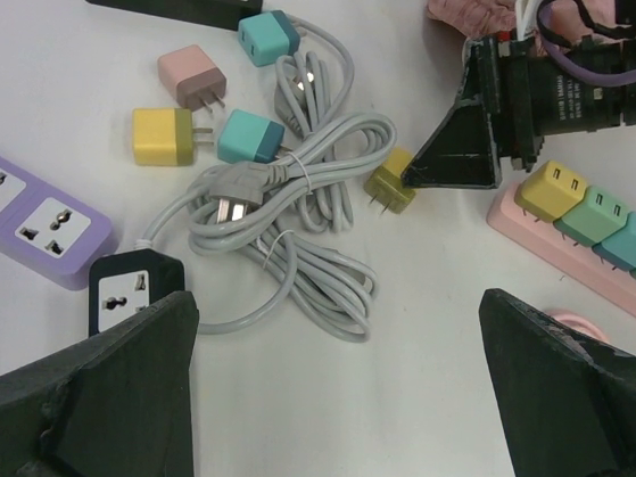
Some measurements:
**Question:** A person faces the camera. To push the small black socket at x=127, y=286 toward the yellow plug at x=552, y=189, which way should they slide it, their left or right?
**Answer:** Left

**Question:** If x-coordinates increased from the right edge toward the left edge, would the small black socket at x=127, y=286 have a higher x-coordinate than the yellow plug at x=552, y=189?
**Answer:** Yes

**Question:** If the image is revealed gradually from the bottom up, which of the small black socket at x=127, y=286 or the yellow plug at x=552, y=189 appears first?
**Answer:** The small black socket

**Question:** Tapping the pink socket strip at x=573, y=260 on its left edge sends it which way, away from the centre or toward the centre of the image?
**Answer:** Away from the centre

